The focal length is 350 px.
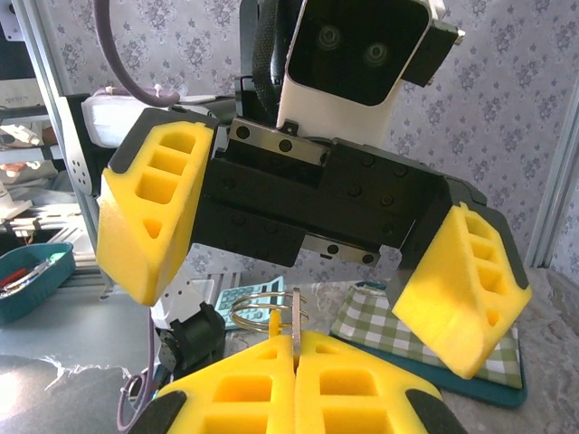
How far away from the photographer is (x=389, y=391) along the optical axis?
6.2 cm

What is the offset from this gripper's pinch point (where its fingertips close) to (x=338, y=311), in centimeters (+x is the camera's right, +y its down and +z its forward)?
(9.5, 15.3, 61.5)

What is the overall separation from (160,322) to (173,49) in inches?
19.04

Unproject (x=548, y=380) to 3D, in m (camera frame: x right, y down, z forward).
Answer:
(0.399, 0.252, 0.540)

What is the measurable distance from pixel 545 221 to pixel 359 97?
2.889 ft

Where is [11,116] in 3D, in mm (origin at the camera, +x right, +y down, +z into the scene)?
(-602, -218, 753)

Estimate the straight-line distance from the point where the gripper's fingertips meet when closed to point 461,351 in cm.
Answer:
5.6

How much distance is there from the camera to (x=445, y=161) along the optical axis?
75.6cm

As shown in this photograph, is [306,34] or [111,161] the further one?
[306,34]

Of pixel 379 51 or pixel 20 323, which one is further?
pixel 20 323

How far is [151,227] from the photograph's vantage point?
9.7 cm

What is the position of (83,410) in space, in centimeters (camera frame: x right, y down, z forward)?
(-31.4, 29.3, 53.0)

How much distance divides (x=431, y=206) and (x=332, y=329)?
1.707 feet

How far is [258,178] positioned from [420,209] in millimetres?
77

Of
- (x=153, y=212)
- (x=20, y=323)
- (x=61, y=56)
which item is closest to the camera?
(x=153, y=212)

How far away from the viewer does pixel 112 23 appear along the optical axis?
2.044 feet

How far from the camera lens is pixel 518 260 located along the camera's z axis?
0.130 m

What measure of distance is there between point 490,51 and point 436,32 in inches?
27.02

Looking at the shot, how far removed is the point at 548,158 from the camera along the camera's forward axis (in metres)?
0.764

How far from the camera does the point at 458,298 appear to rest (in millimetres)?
120

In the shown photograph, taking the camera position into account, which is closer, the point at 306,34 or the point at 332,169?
the point at 306,34

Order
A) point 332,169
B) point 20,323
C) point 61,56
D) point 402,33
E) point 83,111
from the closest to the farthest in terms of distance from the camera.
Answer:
point 402,33
point 332,169
point 83,111
point 61,56
point 20,323

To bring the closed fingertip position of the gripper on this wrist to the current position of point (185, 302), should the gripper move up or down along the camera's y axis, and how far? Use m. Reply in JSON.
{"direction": "down", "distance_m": 0.083}

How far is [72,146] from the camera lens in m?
0.412

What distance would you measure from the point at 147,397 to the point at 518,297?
0.580 metres

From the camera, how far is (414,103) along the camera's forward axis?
2.303ft

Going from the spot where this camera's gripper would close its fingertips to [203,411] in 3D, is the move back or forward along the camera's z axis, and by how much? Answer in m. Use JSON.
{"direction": "back", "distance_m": 0.035}
